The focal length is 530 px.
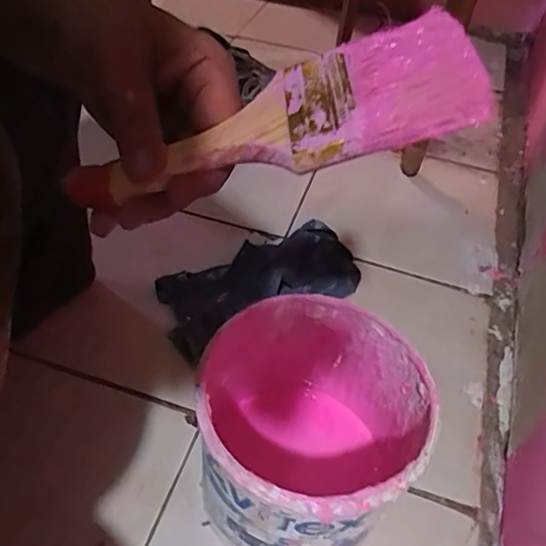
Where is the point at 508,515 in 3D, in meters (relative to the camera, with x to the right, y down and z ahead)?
(0.233, 0.241, 0.531)

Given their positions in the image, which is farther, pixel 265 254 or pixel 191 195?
pixel 265 254

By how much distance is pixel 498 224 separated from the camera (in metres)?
0.809

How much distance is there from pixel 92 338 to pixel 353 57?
0.496 meters

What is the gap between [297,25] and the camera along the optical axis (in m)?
1.126

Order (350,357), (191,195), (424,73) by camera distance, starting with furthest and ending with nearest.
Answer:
(350,357), (191,195), (424,73)

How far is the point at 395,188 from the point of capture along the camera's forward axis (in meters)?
0.824

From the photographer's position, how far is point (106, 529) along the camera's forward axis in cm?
48.8

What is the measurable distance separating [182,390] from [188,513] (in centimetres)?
12.9

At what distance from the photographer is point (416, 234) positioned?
30.25 inches

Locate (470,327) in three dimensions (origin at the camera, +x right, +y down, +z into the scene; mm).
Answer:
(249, 68, 676)

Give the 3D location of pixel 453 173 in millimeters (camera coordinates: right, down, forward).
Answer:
(293, -163, 876)

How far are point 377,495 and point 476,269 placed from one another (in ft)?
1.577

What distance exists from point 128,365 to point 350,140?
475mm

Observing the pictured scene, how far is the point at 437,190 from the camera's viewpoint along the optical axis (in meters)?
0.849

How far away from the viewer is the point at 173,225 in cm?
75.6

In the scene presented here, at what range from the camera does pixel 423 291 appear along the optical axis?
71.6cm

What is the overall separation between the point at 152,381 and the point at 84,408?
7.7 centimetres

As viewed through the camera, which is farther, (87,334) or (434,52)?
(87,334)

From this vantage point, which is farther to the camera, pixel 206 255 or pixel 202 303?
pixel 206 255

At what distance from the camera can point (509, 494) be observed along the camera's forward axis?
0.534 meters

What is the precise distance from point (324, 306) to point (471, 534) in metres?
0.271

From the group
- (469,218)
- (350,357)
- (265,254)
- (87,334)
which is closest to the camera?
(350,357)
